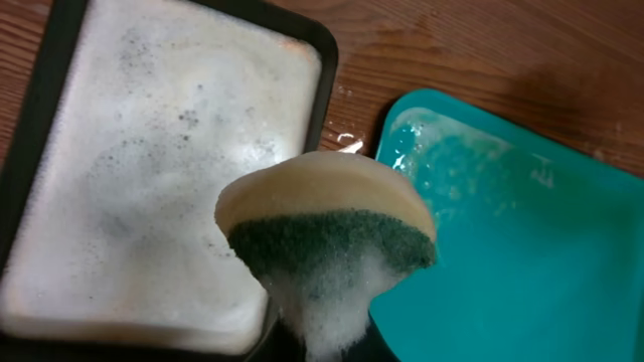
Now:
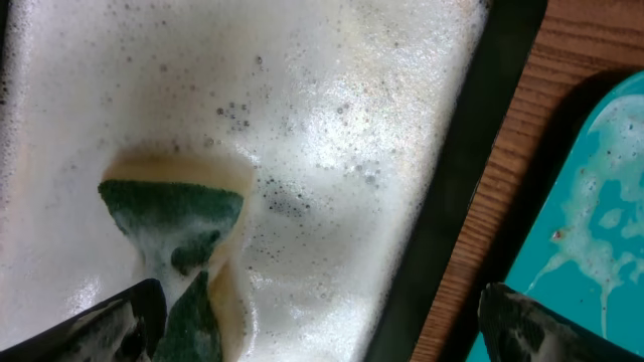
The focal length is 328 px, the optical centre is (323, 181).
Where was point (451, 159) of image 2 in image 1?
[311, 136]
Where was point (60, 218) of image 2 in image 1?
[78, 173]
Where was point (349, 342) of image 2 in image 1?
hidden
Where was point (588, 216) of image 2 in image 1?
[410, 179]
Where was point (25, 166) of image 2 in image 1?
[61, 141]
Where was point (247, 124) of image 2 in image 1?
[194, 119]
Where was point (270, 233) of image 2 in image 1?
[208, 184]
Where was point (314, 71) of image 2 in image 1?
[232, 92]
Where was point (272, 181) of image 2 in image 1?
[209, 151]
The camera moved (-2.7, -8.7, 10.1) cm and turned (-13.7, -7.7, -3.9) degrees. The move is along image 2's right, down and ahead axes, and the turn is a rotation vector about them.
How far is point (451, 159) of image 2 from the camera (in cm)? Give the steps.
Match in image 1: (311, 136)
Lens distortion: small
Without the rotation = (311, 136) rotated by (13.7, 7.7, 3.9) degrees = (362, 52)
Shift in y = 52 − 159 = -107 px
Pixels from centre = 52 − 181 = -129 px
Depth = (focal length × move down − pixels from centre × move ahead) ÷ shift = (328 × (-8.7) − (-129) × 10.1) ÷ (-107) = (-2853.6 − (-1302.9)) ÷ (-107) = -1550.7 ÷ (-107) = 14.5 cm
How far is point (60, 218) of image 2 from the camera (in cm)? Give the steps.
Match in image 1: (78, 173)
Lens distortion: small
Without the rotation = (78, 173) rotated by (13.7, 7.7, 3.9) degrees = (137, 82)
Shift in y = 82 − 218 = -136 px
Pixels from centre = 82 − 181 = -99 px
Depth = (focal length × move down − pixels from centre × move ahead) ÷ shift = (328 × (-8.7) − (-99) × 10.1) ÷ (-136) = (-2853.6 − (-999.9)) ÷ (-136) = -1853.7 ÷ (-136) = 13.6 cm
